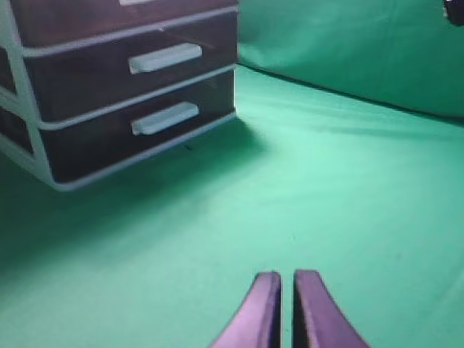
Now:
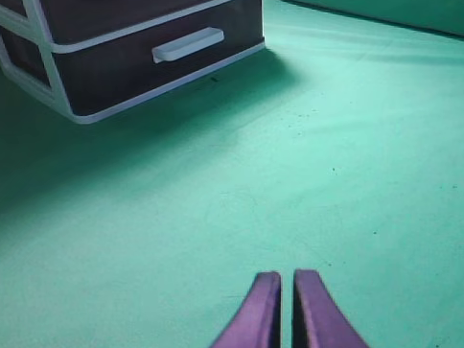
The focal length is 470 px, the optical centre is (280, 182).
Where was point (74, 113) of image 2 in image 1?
[55, 181]
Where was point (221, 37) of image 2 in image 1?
[196, 112]
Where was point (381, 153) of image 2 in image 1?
[336, 223]
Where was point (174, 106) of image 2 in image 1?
[149, 174]
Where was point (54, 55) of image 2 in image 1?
[40, 131]
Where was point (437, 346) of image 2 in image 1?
out of view
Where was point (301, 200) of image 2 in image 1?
[263, 268]
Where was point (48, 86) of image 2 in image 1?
[31, 155]
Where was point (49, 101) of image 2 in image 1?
[31, 168]
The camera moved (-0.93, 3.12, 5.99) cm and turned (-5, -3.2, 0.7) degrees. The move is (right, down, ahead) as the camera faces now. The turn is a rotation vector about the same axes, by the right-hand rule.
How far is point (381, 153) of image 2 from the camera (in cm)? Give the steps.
Same point in image 1: (336, 223)
Lens distortion: small
With the camera's turn undone = (336, 223) rotated by (5, 3.2, -0.7) degrees = (363, 181)
Disparity in y = 181 − 153 = 28 px
Pixels from centre = 181 − 182 = -1 px
Depth = (focal length × move down − pixels from centre × move ahead) ÷ disparity = (470 × 3.12 − (-1) × 5.99) ÷ 28 = (1466.4 − (-5.99)) ÷ 28 = 1472.39 ÷ 28 = 52.6 cm
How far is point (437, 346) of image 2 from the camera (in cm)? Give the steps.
Same point in image 1: out of view, so can't triangulate
Depth by eye ≈ 34.2 cm
